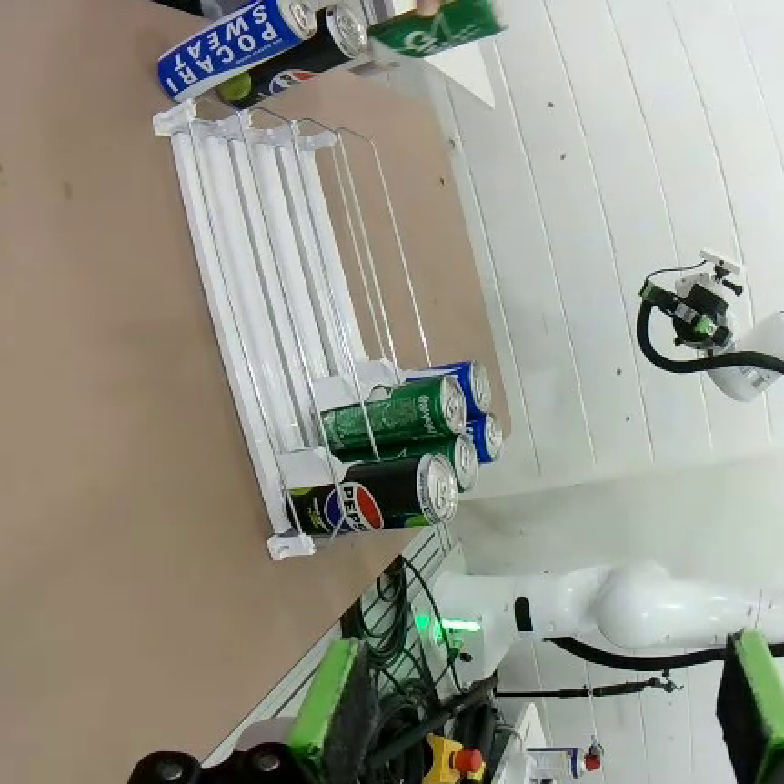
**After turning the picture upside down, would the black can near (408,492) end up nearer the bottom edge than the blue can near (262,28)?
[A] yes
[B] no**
[B]

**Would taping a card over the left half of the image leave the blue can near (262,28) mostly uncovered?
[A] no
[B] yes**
[A]

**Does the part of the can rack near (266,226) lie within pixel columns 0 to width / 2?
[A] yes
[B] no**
[A]

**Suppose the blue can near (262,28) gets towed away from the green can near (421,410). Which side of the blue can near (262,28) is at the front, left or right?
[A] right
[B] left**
[B]

